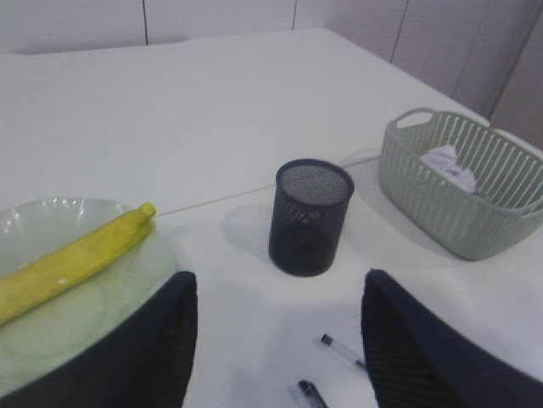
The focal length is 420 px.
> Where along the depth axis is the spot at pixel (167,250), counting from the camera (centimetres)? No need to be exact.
41 centimetres
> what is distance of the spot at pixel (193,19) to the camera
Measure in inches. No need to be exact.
39 inches
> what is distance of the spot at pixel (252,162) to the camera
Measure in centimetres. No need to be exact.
63 centimetres
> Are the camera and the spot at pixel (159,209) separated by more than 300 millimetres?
Yes
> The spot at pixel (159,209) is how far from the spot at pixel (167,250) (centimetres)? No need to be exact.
12 centimetres
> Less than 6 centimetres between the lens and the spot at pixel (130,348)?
No
